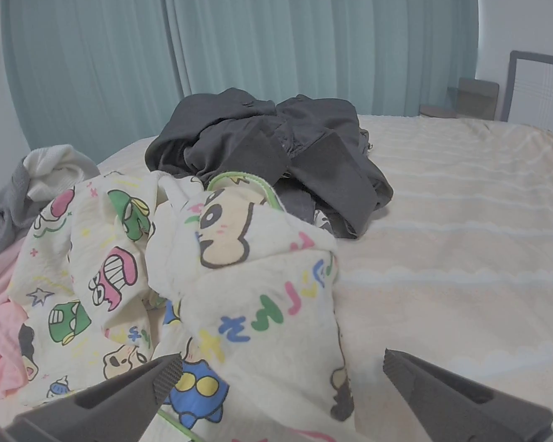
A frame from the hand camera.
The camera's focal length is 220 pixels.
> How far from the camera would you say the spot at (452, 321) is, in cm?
Maybe 11.2 centimeters.
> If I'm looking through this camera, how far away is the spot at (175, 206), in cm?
It's 12.6 centimeters away.
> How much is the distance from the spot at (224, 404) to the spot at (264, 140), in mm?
roughly 160 millimeters
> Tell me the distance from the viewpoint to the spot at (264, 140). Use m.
Roughly 0.139 meters.
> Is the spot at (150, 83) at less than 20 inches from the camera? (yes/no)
No.
